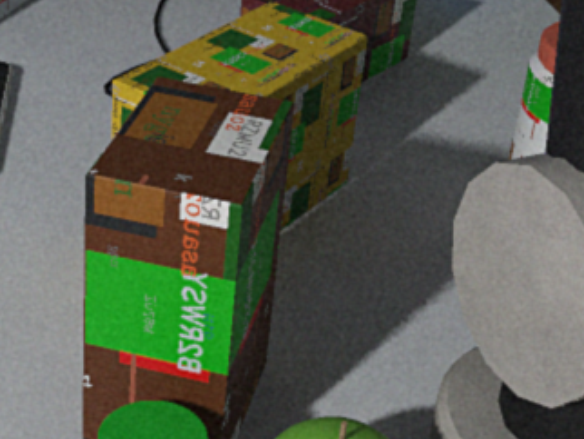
The spot at x=421, y=233 — depth? 78.5 centimeters
Please estimate how far the spot at x=272, y=69 lies from the spot at x=164, y=256. 22.0 centimeters
Say the depth of the spot at x=164, y=256. 52.6 centimeters
Find the distance between the spot at x=272, y=69 and the camera. 71.9 centimeters
Need depth of the spot at x=561, y=124 from the camera. 51.7 centimeters
What's the camera's distance to the spot at x=160, y=425? 53.8 centimeters
Say the depth of the spot at x=167, y=287. 53.4 centimeters
